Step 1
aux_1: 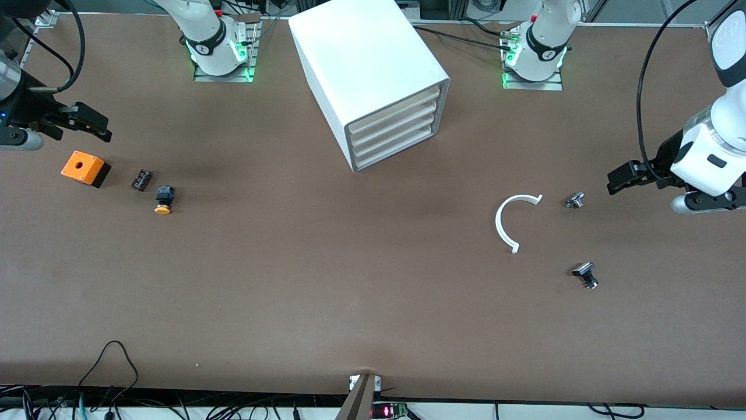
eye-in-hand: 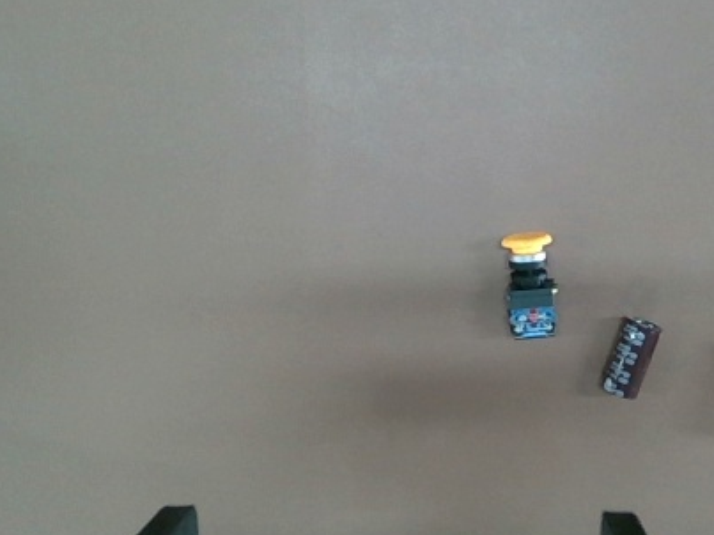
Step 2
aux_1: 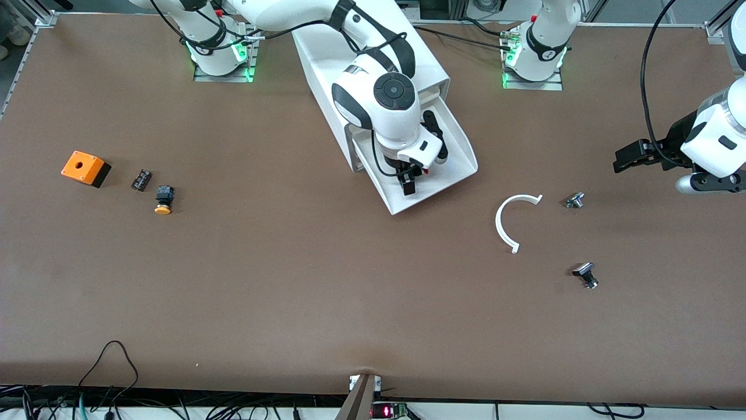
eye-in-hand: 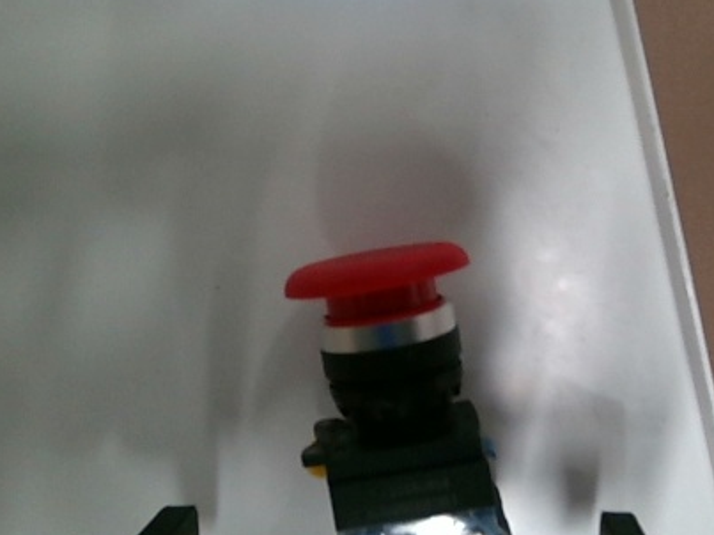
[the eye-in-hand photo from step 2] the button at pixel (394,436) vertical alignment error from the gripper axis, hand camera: Up by 3.0 centimetres.
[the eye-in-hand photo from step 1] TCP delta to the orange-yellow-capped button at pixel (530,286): Right by 7.5 centimetres / up by 1.2 centimetres / forward by 36.7 centimetres.
